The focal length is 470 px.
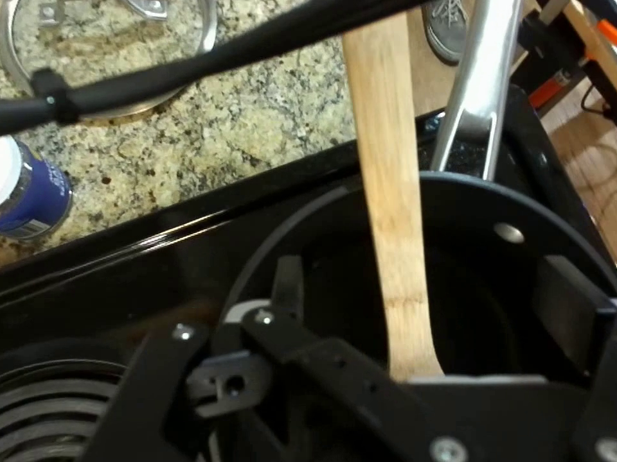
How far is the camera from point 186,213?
312 millimetres

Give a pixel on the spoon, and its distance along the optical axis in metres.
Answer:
(387,161), 0.150 metres

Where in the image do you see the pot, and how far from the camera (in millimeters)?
(468,219), 223 millimeters

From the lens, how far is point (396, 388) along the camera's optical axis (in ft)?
0.28

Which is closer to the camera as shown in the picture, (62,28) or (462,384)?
(462,384)

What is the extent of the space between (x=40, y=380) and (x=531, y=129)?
36.4cm

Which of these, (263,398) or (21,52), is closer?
(263,398)

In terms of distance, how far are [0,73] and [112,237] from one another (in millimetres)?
209

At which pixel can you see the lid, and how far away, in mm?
(114,38), 411 mm

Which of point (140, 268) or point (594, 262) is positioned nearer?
point (594, 262)

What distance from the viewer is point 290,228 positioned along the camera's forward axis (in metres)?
0.19

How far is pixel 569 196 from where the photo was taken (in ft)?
1.06

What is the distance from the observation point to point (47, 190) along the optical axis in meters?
0.34

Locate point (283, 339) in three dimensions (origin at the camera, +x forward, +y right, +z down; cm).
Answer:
(10.8, -0.6, 2.5)

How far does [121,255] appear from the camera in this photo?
0.31 metres

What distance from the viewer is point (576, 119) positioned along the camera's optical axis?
1.41 metres

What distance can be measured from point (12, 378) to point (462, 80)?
308 millimetres

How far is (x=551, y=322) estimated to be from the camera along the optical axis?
5.99 inches

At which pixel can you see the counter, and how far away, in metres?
(268, 110), 0.398 metres

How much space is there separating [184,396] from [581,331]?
111mm

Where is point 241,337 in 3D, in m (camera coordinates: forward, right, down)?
(0.114, -0.016, 0.026)
